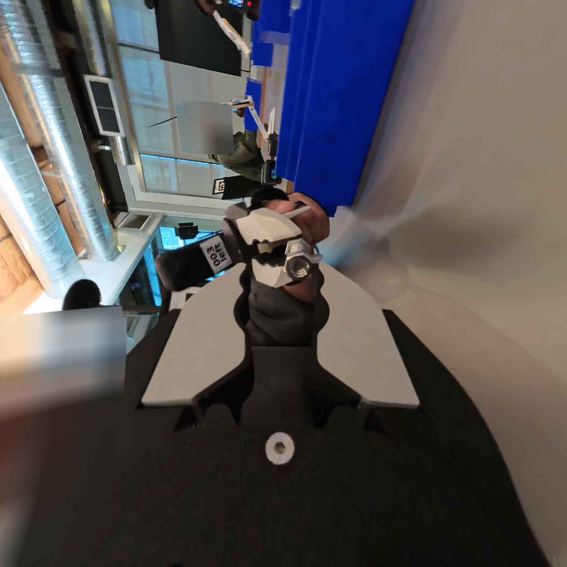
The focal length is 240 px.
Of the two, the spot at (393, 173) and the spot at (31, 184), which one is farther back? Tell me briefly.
The spot at (31, 184) lies farther out.
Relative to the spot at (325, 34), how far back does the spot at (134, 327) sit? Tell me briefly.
About 3.77 m.
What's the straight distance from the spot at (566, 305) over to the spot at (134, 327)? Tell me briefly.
It comes to 4.78 m.
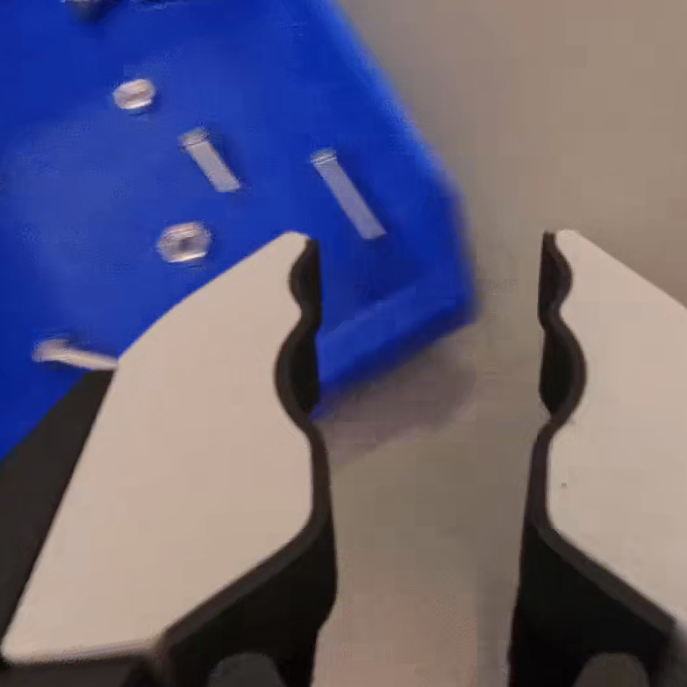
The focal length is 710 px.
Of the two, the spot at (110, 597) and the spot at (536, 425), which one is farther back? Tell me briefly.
The spot at (536, 425) lies farther out.
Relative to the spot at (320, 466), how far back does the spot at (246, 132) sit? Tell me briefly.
About 0.23 m.
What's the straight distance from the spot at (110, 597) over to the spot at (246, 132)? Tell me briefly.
It comes to 0.27 m.
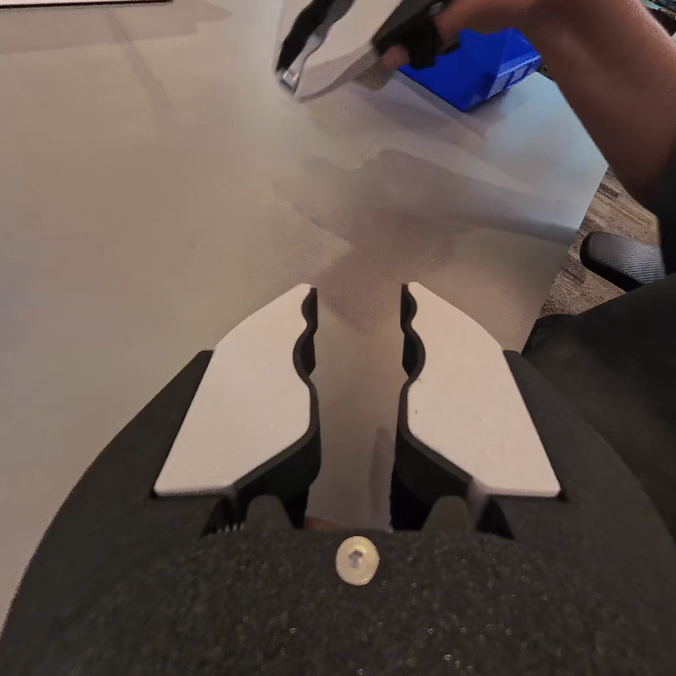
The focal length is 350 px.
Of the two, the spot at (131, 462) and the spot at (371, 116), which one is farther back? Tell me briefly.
The spot at (371, 116) lies farther out.
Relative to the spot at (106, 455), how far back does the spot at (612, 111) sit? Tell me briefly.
About 0.18 m.
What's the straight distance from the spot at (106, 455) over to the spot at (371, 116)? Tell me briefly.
It comes to 0.38 m.
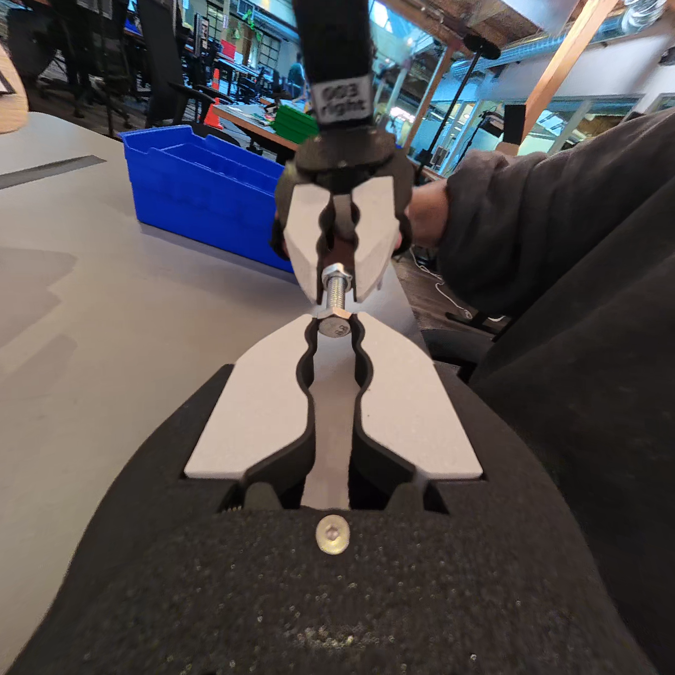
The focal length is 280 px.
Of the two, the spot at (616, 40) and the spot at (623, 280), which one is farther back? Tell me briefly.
The spot at (616, 40) lies farther out.
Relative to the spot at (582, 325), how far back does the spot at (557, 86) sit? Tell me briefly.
About 2.85 m.
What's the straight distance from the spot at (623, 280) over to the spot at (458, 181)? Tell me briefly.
It comes to 0.20 m.
